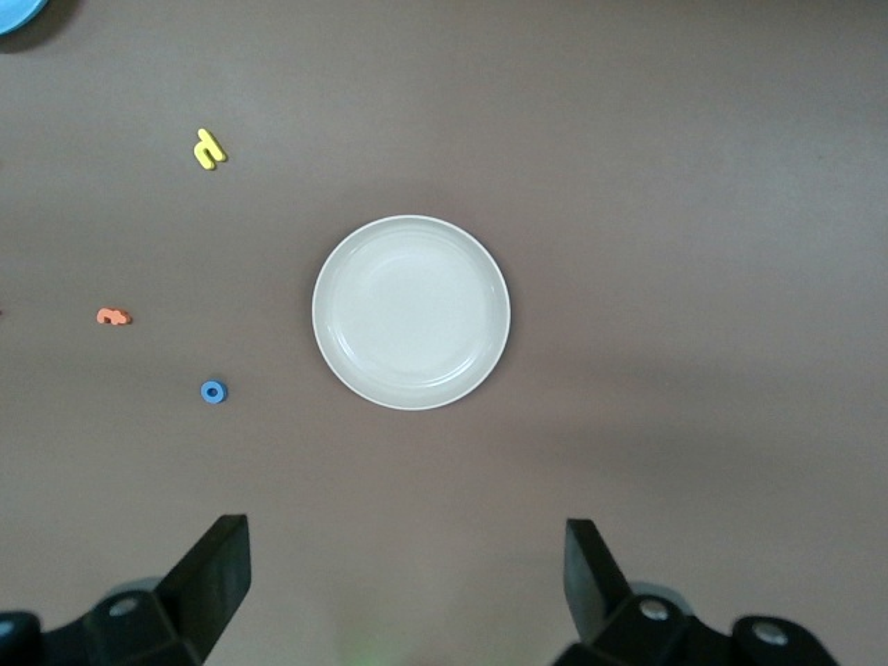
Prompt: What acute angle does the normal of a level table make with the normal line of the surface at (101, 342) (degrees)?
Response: 0

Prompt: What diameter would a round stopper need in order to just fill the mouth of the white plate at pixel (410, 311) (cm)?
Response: 18.6

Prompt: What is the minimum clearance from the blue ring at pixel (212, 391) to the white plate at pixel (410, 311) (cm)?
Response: 12.0

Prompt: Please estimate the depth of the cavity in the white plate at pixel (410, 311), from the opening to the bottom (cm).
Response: 1.7

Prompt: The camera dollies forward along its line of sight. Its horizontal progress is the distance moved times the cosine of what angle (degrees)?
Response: 78

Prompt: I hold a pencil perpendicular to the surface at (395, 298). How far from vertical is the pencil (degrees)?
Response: 1

